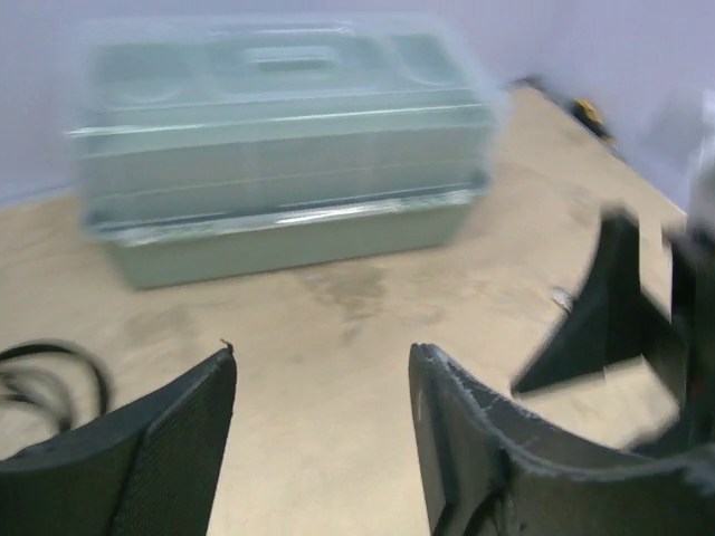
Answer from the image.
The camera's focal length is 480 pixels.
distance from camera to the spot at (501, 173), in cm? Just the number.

73.2

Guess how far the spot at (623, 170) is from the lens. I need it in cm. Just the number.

78.1

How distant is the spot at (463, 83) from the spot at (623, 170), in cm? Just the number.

45.3

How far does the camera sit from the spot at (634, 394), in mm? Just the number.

523

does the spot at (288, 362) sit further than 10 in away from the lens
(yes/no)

yes

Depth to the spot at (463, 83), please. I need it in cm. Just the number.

47.2

